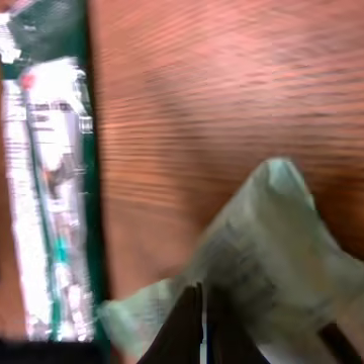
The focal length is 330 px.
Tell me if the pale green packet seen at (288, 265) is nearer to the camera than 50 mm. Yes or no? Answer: no
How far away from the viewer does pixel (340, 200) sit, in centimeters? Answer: 8.9 cm
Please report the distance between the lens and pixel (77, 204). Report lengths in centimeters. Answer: 19.4 cm
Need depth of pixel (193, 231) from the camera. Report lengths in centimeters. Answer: 13.8 cm
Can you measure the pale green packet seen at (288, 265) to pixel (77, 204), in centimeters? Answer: 14.1 cm
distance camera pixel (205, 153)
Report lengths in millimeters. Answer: 126 mm
